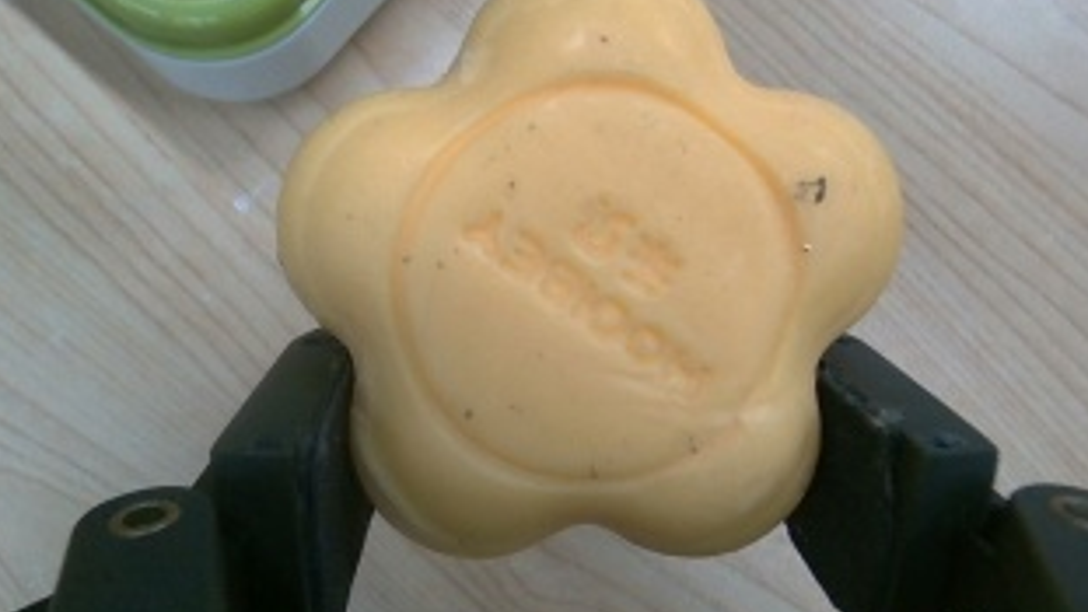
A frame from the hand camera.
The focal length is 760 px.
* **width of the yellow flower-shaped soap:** 2.3 inches.
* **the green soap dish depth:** 4.5 inches.
